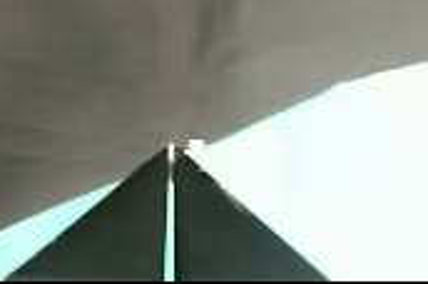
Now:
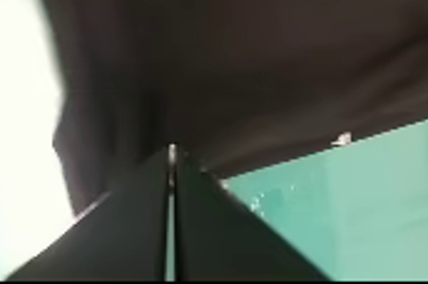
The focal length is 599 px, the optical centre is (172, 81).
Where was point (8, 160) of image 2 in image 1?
out of view
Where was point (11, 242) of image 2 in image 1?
out of view
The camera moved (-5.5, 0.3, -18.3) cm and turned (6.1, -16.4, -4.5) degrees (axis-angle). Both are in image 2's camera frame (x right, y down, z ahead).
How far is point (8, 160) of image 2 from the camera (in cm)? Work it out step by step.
Same point in image 1: out of view, so can't triangulate
Depth by eye ≈ 42.2 cm
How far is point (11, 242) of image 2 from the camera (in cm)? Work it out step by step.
Same point in image 1: out of view, so can't triangulate
Depth by eye ≈ 42.5 cm
